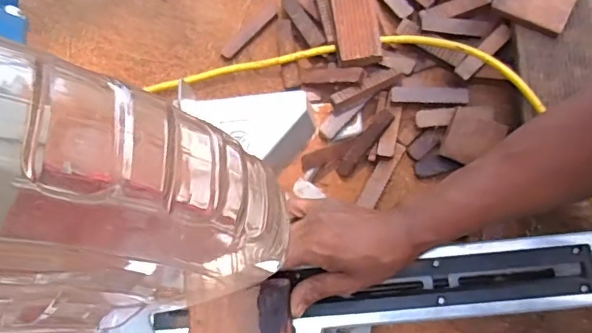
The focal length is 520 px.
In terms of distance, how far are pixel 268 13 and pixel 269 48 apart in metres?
0.049

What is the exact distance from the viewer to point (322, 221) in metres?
0.446

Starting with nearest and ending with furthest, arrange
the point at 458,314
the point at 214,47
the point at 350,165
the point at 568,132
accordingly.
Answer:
the point at 568,132
the point at 458,314
the point at 350,165
the point at 214,47

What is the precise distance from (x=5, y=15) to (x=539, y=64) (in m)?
0.505

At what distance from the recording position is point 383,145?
577mm

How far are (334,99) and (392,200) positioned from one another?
132mm

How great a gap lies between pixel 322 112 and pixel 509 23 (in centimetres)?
23.8

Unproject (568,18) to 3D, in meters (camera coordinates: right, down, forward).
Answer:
(0.296, -0.161, 0.539)

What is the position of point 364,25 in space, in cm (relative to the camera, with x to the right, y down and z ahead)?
(8.0, -16.3, 59.3)

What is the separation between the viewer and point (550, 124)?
39.7 cm

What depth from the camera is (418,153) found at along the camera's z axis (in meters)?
0.586

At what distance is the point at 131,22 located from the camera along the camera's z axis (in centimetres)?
68.9

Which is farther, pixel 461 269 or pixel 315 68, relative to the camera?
pixel 315 68

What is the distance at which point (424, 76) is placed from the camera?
0.622 m

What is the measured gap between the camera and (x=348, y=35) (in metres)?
0.594

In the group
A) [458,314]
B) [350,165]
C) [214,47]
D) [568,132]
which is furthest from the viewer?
[214,47]

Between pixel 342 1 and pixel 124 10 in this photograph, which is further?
pixel 124 10

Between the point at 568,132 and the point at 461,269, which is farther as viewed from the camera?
the point at 461,269

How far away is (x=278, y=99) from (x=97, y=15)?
1.021 ft

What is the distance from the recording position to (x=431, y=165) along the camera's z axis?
58.0cm

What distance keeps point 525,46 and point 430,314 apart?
1.016 ft

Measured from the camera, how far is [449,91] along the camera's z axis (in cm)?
58.4

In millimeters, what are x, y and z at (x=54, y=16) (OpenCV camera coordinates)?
(-315, -197, 714)
